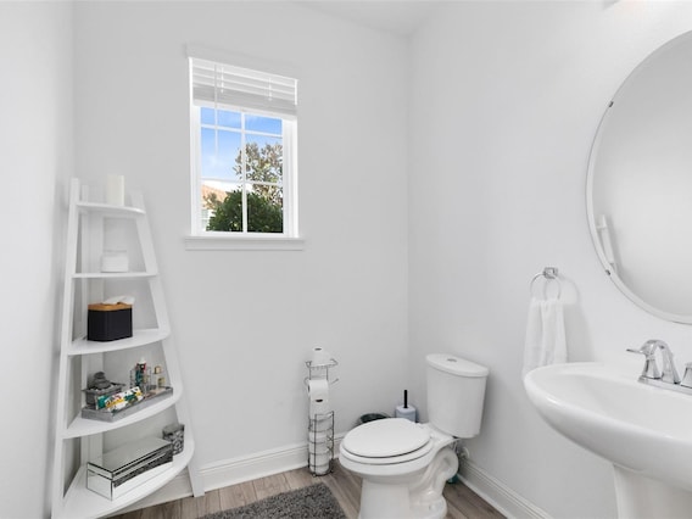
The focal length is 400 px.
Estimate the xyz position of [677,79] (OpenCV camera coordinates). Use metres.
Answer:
(1.00, -0.54, 1.18)

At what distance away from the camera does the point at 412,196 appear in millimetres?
2525

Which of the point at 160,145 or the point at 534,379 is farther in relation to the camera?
the point at 160,145

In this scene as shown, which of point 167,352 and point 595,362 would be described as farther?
point 167,352

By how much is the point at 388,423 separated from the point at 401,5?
225 centimetres

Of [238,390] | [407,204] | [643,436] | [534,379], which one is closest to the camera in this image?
[643,436]

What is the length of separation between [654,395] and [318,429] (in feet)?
5.37

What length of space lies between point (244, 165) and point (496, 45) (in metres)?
1.43

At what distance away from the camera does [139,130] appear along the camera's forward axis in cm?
197

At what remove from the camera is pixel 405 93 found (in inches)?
101

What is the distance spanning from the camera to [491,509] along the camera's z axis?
1.86 m

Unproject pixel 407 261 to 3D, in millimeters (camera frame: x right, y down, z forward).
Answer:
(400, 12, 2579)

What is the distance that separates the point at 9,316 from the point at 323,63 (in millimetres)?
1942

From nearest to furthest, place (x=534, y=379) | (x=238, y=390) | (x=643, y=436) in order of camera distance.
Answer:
(x=643, y=436), (x=534, y=379), (x=238, y=390)

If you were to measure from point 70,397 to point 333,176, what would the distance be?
1658 millimetres

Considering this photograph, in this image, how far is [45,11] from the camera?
1451 mm

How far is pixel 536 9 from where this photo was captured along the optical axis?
5.41ft

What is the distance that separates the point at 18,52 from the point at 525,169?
1.83m

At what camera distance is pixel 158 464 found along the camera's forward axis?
1.80 metres

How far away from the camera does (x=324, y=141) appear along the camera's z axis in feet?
7.75

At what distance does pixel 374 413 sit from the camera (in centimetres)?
245

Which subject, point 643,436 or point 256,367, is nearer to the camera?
point 643,436

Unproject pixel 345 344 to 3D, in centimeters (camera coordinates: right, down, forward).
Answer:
(0, 51, 241)
